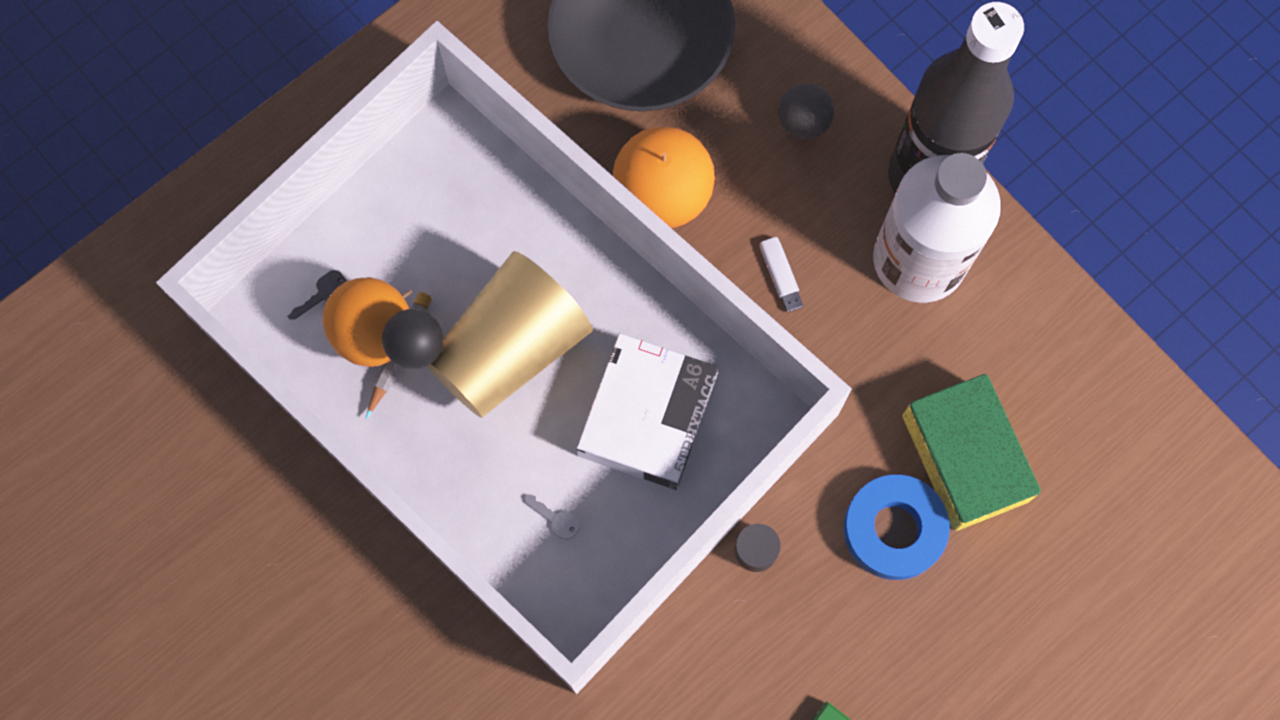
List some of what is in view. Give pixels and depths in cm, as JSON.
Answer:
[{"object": "cup", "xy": [508, 335], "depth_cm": 105.9}]

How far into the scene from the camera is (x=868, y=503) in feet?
3.56

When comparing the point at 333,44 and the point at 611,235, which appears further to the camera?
the point at 333,44

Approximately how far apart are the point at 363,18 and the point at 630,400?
107.2cm

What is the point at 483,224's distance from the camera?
115.3 cm

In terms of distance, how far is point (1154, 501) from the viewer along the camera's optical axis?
1.10m

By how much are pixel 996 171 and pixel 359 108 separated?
1053 millimetres

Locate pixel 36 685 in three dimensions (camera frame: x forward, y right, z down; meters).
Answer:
(1.072, -0.399, 0.215)

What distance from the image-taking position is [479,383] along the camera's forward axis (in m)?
1.06

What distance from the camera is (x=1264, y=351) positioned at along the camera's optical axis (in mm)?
1890

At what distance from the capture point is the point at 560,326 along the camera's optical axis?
42.07 inches

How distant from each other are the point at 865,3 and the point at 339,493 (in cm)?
115.3

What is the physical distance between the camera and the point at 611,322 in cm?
113.4

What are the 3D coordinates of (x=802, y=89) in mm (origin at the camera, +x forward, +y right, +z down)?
(1142, 115, -191)

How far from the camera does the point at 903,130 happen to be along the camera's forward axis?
109.8 centimetres

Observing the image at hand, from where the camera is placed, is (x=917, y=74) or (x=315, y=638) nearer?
(x=315, y=638)

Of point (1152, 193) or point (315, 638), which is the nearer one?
point (315, 638)

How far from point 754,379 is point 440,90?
31.2 cm
